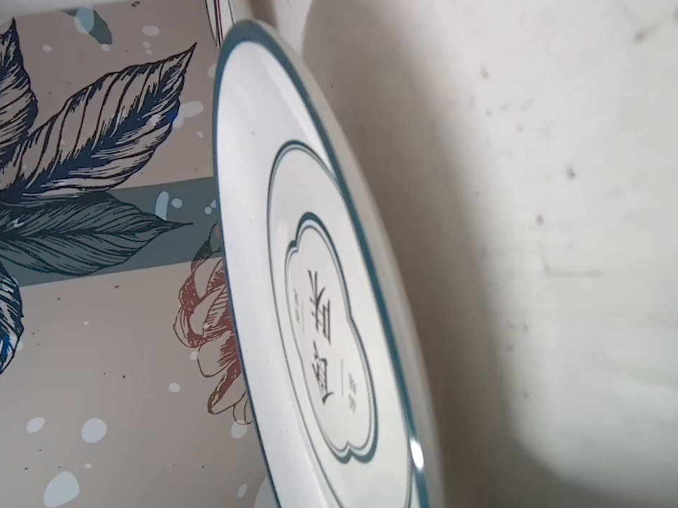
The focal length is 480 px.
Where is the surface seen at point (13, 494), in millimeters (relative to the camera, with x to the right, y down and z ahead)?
(-316, 228, 559)

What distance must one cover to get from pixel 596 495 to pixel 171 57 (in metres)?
0.625

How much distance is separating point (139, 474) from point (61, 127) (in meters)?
0.356

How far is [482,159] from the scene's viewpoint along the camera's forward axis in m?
0.065

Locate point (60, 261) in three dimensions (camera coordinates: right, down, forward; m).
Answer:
(-0.277, 0.008, 0.573)

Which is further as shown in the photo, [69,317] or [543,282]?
[69,317]

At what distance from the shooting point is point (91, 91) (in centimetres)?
58.2

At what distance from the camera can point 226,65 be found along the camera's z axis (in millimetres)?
167

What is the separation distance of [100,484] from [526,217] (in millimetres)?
624

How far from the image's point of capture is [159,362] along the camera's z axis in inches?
23.01

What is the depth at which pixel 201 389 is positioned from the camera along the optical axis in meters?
0.591

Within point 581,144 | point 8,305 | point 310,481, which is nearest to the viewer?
point 581,144

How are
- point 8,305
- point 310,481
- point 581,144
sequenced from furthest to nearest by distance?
point 8,305, point 310,481, point 581,144

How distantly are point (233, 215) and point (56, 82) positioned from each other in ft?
1.516

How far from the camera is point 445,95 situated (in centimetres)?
7.2

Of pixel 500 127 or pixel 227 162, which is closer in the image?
pixel 500 127

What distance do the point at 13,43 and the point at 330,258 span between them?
0.576m

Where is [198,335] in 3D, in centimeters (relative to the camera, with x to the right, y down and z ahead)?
(-15.0, 8.8, 59.2)

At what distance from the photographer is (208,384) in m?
0.592

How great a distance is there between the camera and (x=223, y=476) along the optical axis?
0.592m

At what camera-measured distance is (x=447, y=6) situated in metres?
0.068

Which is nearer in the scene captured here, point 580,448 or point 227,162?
point 580,448
